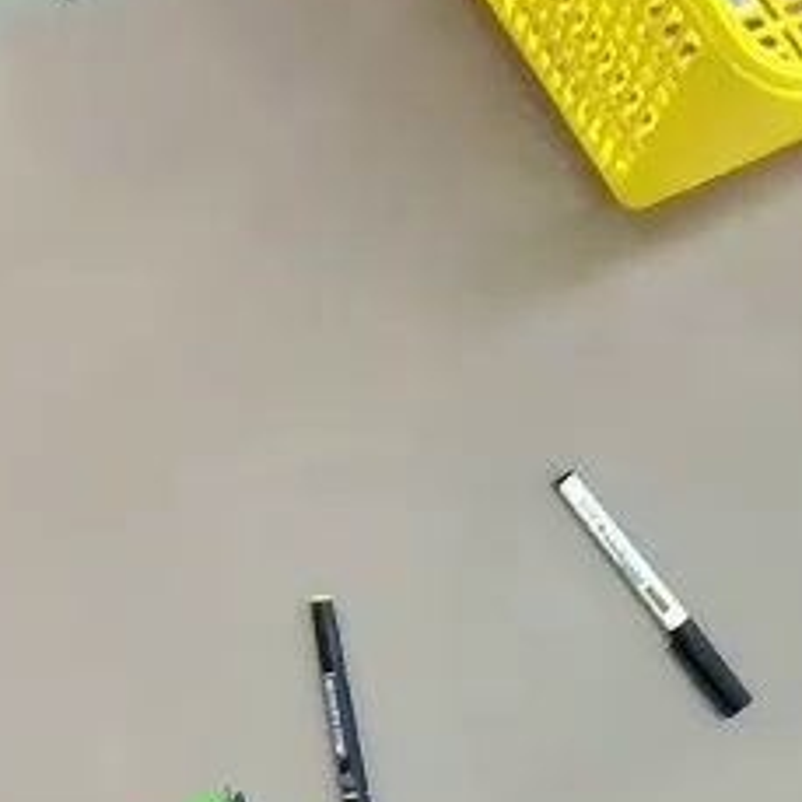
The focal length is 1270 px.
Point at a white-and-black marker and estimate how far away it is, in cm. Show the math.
Location: (684, 635)
Edges: (562, 474), (739, 709)
Span in the image = √((739 − 562)² + (709 − 474)²) = 294 px
True span ≈ 13.7 cm
Distance from the camera = focal length × true span ÷ span in the image = 1270 × 13.7 ÷ 294 = 59.2 cm
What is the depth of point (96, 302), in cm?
55.2
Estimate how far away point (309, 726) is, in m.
0.522
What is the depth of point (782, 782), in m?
0.574
